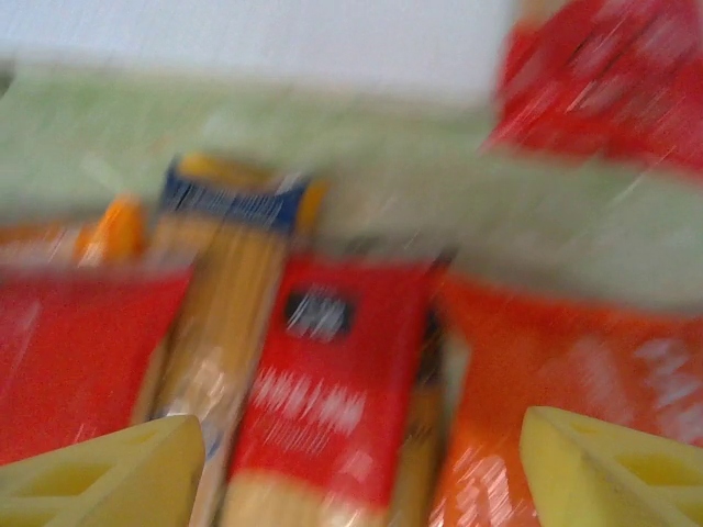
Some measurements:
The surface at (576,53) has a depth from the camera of 166 millimetres.
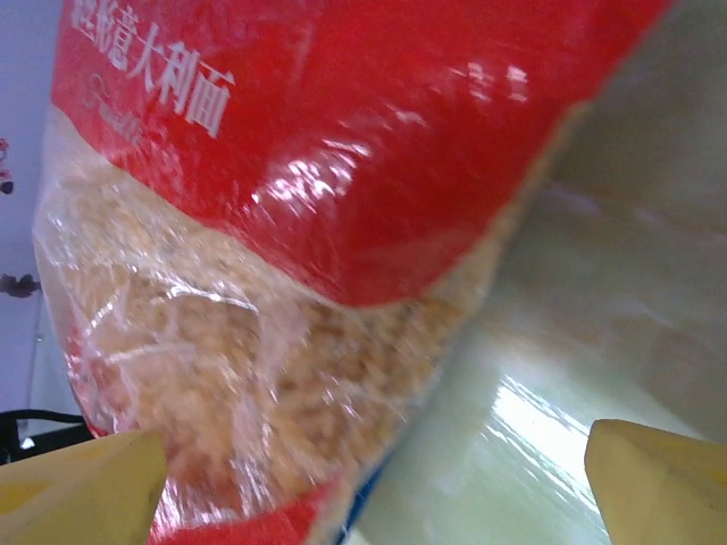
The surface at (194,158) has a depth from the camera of 97 millimetres.
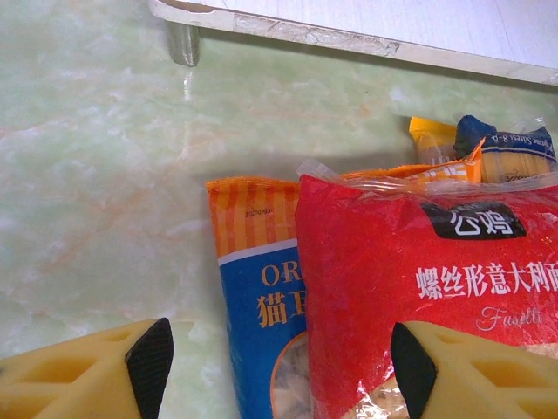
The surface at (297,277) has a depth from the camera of 175 millimetres.
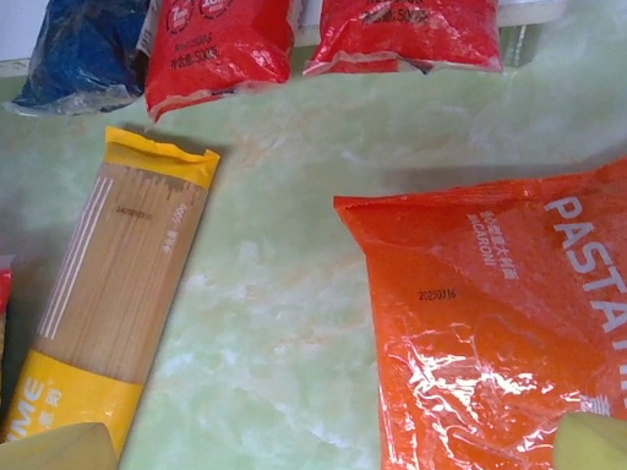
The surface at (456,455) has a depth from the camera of 199 millimetres.
